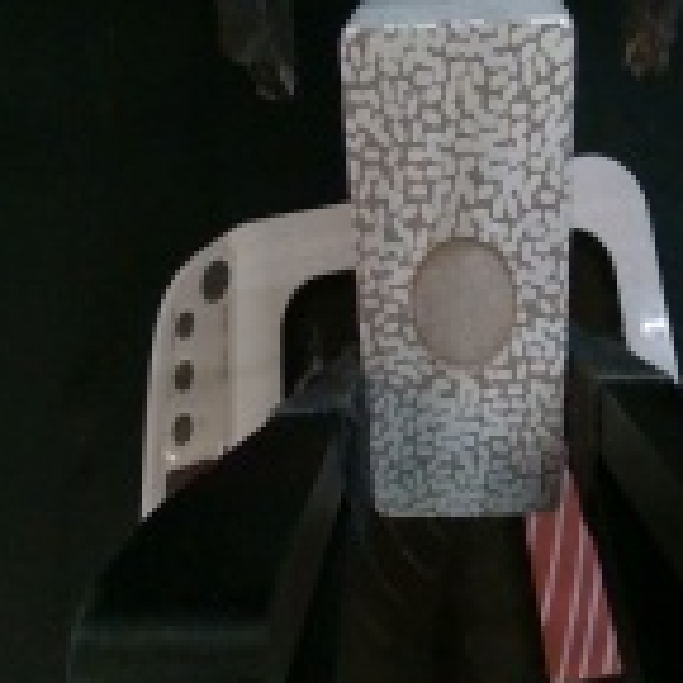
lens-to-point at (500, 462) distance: 131 mm
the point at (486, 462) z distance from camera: 132 mm
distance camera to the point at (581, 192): 250 mm
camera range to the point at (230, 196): 320 mm
